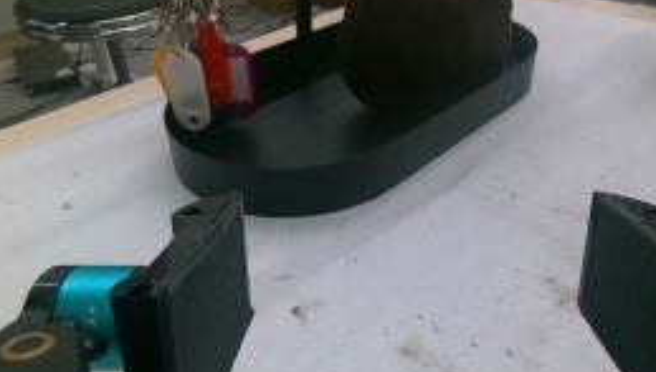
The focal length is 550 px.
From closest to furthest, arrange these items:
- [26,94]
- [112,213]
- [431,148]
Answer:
[112,213]
[431,148]
[26,94]

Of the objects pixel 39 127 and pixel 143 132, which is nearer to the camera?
pixel 143 132

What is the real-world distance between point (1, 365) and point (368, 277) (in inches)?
7.58

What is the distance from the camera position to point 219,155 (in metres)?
0.342

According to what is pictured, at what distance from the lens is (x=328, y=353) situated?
0.212 m

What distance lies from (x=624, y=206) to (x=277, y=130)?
0.944 ft

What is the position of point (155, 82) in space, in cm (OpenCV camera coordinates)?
(-14.2, -8.6, 47.5)

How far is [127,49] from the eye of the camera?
2233mm

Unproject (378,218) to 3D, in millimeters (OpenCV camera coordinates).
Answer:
(27, 17, 284)

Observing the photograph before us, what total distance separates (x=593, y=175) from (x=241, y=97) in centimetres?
21.3

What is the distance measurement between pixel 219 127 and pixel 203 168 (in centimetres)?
8.9

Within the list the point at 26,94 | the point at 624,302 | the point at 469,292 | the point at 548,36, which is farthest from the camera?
the point at 26,94

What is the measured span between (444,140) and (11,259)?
237mm

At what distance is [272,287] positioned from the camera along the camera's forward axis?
0.804ft

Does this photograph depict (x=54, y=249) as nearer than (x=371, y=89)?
Yes

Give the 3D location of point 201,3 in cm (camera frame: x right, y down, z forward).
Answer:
(-6.8, -9.9, 31.4)

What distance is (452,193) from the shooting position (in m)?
0.299

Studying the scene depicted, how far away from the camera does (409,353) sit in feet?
0.689

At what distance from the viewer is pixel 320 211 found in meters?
0.287

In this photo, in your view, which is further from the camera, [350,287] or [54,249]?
[54,249]

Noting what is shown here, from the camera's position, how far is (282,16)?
258.3cm

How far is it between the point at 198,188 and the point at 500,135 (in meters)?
0.190

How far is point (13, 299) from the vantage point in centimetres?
24.8
